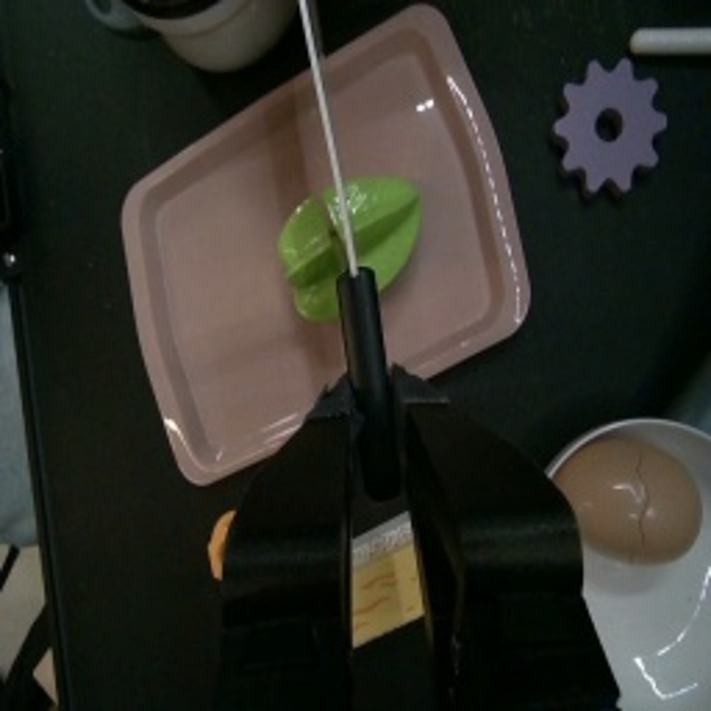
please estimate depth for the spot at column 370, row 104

25 cm.

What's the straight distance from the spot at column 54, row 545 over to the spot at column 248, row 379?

16 cm.

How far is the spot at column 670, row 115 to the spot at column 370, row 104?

16 cm.

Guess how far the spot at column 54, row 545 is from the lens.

29 cm.

